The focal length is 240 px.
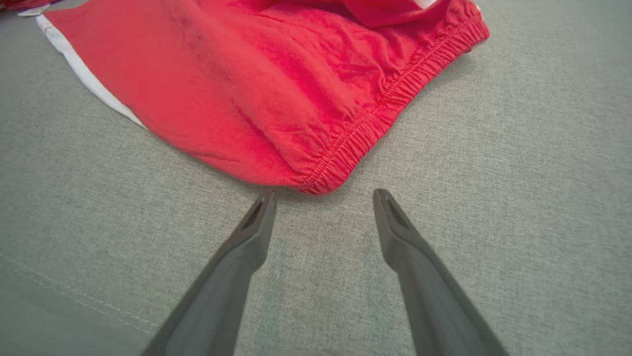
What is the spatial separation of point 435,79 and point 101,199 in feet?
0.81

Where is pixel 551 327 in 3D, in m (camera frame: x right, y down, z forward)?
(0.119, 0.076, 0.115)

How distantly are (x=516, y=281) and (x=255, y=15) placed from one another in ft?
0.81

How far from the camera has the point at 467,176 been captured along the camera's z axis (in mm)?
146

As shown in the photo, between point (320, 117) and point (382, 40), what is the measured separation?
0.09 meters

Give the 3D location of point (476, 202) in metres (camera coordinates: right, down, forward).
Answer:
(0.094, 0.015, 0.139)

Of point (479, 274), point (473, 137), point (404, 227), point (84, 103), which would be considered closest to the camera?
point (404, 227)

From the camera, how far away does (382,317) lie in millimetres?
122

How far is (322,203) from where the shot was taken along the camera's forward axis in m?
0.14

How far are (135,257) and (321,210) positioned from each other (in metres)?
0.11

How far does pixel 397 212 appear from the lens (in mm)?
90

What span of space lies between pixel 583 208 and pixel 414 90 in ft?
0.40

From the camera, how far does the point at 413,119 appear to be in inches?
6.44

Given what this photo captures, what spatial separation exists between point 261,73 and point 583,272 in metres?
0.21

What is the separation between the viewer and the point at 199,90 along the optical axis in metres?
0.16

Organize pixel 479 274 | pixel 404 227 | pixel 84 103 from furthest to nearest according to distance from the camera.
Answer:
pixel 84 103 → pixel 479 274 → pixel 404 227

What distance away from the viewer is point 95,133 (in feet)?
0.55

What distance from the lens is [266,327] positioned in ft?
0.41

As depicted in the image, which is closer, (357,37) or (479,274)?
(479,274)

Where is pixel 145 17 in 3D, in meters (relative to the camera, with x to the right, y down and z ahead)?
(-0.142, -0.133, 0.195)

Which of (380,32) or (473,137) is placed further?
(380,32)

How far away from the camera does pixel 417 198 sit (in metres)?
0.14

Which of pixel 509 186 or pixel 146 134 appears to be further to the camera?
pixel 146 134
